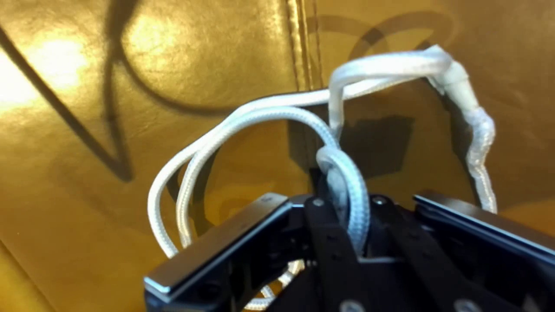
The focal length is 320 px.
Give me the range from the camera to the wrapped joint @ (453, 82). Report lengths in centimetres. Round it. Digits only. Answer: 13
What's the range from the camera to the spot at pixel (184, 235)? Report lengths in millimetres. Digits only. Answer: 195
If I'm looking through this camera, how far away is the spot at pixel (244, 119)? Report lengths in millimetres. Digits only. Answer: 157
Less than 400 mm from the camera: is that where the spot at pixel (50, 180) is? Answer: yes
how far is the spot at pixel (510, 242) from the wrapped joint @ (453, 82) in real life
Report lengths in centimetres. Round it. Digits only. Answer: 7
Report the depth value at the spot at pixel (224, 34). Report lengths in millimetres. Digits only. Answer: 147
